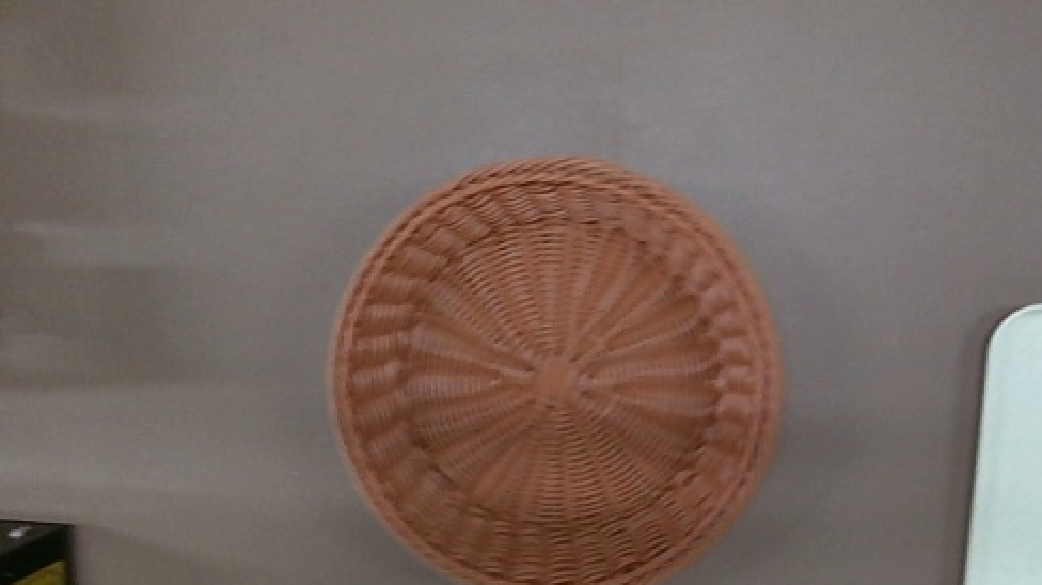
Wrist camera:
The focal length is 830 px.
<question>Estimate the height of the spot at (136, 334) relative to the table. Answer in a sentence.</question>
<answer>It's 0 cm up.</answer>
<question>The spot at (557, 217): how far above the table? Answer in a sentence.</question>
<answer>Its height is 2 cm.</answer>
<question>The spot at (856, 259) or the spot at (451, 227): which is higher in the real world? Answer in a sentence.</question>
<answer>The spot at (451, 227) is higher.</answer>
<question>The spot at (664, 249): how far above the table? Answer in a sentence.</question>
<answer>It's 3 cm up.</answer>
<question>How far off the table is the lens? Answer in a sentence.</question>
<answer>It's 58 cm up.</answer>
